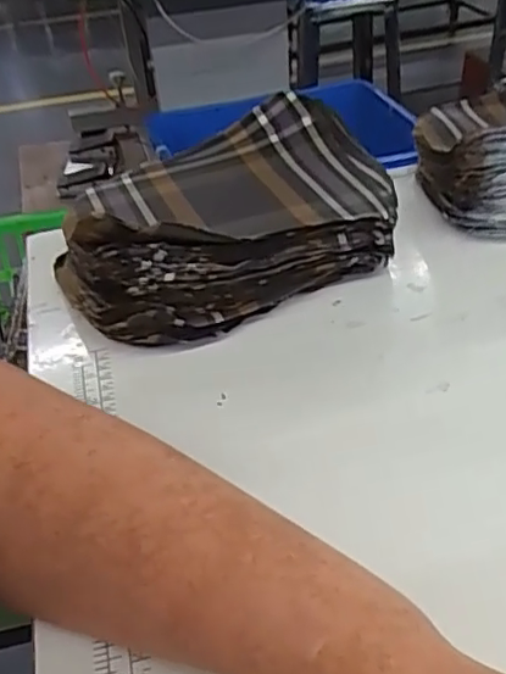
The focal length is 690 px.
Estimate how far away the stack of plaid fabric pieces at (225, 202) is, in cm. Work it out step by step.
Opposite edges: (73, 307), (373, 156)
Physical span ≈ 22.7 cm
Apparent span = sqrt((373 - 73)^2 + (307 - 156)^2) = 336 px
Depth = focal length * physical span / apparent span = 690 * 22.7 / 336 = 46.6 cm
